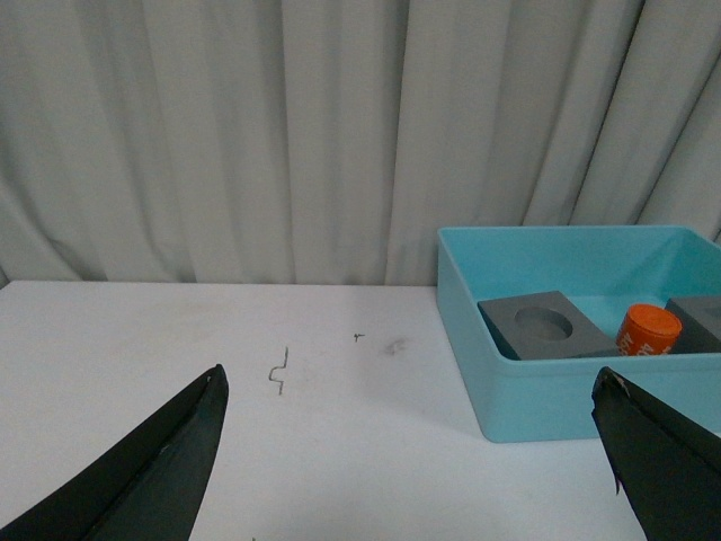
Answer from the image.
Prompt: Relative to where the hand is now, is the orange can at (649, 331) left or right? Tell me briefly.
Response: Right!

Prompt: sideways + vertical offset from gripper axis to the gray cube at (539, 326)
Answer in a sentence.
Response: It's 6 in right and 7 in down.

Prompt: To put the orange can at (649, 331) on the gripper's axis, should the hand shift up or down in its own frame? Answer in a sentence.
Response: Move down.

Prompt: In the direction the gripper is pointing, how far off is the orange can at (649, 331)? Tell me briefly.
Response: Something like 10 in.

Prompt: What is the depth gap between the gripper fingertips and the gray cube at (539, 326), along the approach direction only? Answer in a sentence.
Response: The gray cube at (539, 326) is 10 in ahead.

